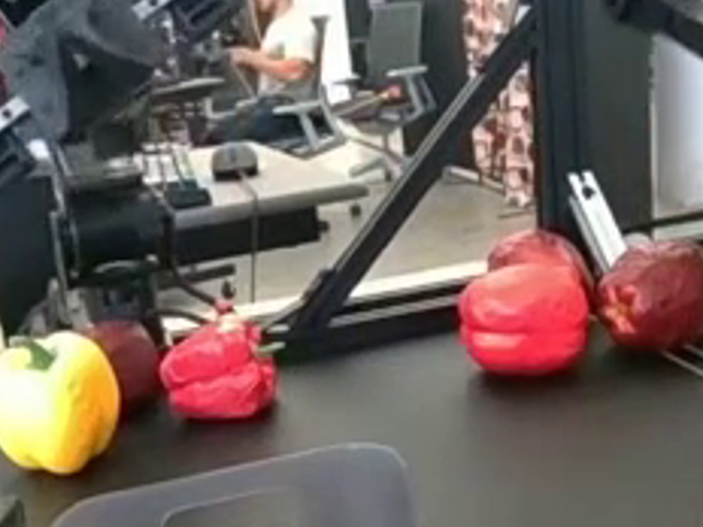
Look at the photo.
> Width of the red pepper at x=525, y=301 please.
A) 1.8 in
B) 10.4 in
C) 3.3 in
D) 5.8 in
C
> Checking: how far is the red pepper at x=525, y=301 from the yellow bell pepper at x=46, y=377?
A) 12.5 in
B) 20.1 in
A
> What's the range from the camera to the red pepper at x=525, y=301?
A) 15.2 in
B) 26.1 in
C) 44.9 in
B
